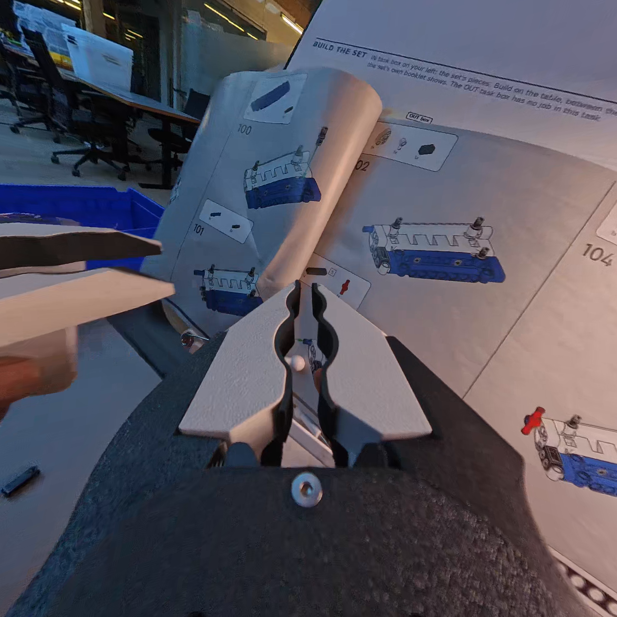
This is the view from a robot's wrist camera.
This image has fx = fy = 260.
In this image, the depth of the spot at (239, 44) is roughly 397.8 cm.
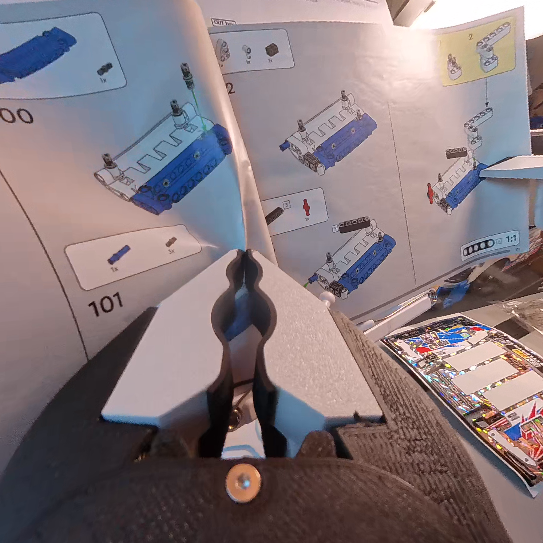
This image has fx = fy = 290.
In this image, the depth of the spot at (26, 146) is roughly 10.0 cm.
